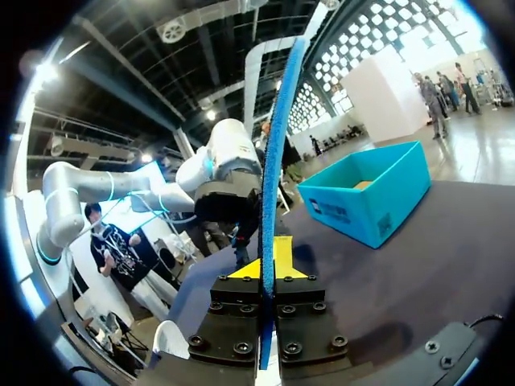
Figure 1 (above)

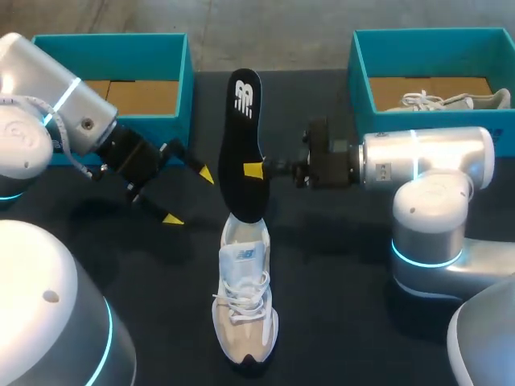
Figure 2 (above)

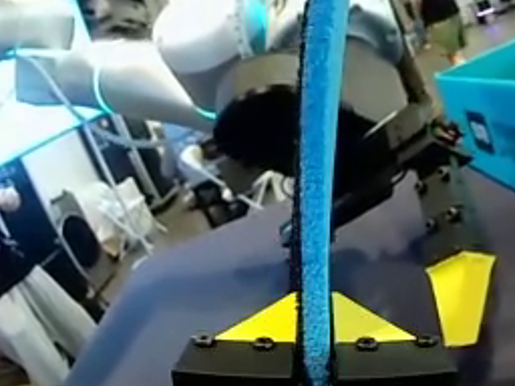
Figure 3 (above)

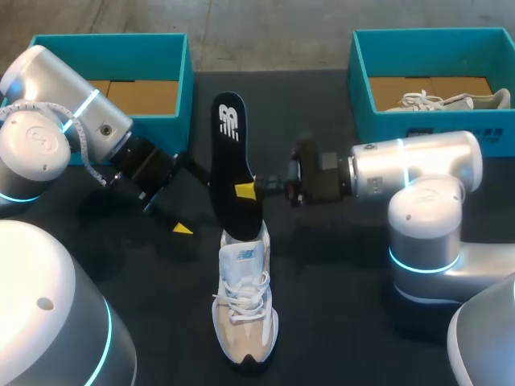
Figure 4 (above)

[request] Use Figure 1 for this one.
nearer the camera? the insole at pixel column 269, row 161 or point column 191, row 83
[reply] insole at pixel column 269, row 161
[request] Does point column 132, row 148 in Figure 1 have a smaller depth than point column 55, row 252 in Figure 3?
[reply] No.
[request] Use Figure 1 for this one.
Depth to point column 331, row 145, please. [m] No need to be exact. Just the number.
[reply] 6.4
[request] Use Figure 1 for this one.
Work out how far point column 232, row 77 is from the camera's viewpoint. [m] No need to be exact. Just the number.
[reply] 4.9
